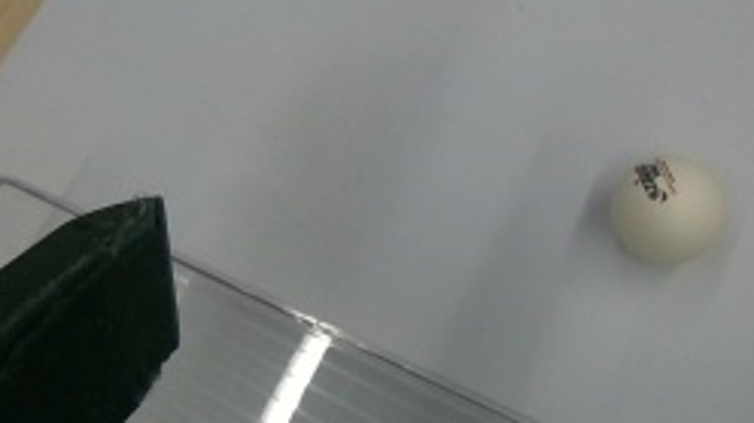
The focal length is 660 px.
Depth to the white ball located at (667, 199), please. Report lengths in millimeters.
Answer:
229 mm
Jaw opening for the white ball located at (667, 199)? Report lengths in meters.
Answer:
0.039 m
